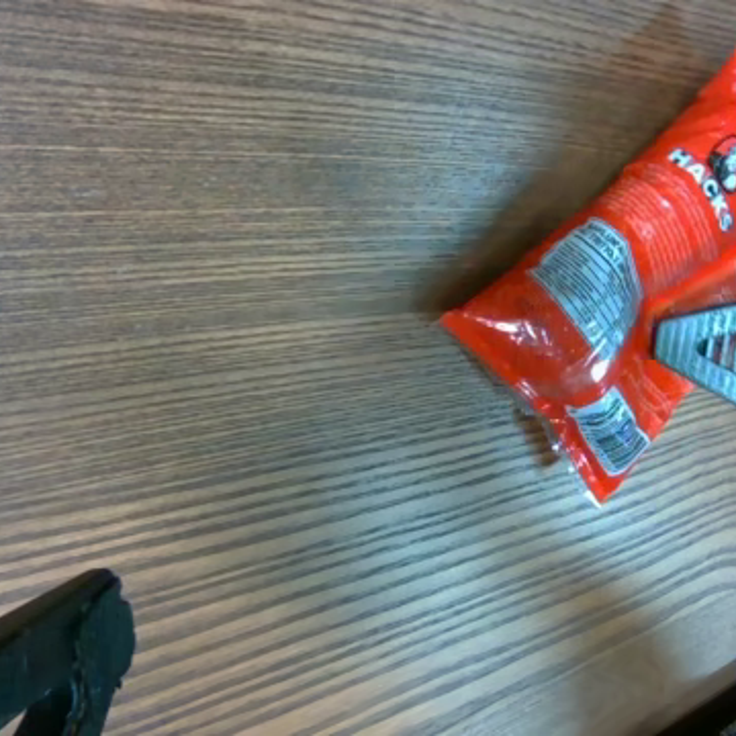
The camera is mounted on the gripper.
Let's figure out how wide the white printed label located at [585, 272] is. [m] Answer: 0.038 m
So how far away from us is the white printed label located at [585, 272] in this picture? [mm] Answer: 217 mm
